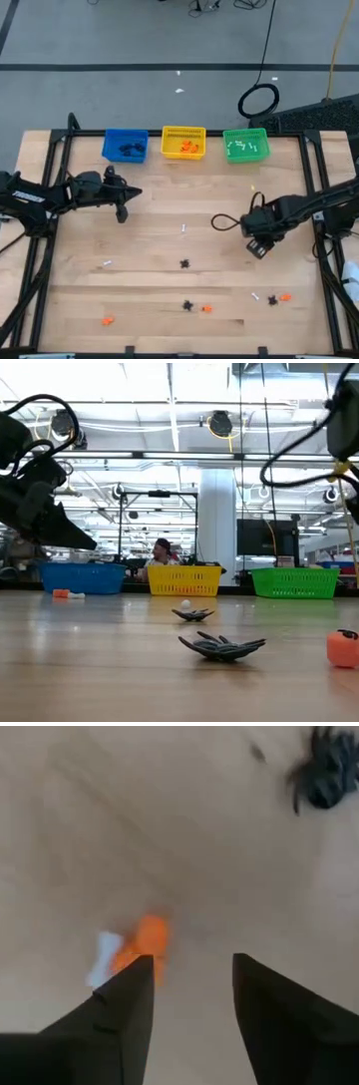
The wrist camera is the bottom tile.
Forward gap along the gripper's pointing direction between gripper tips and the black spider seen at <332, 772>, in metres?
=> That'd be 0.025m.
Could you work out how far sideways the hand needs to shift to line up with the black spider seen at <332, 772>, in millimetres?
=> Around 48mm right.
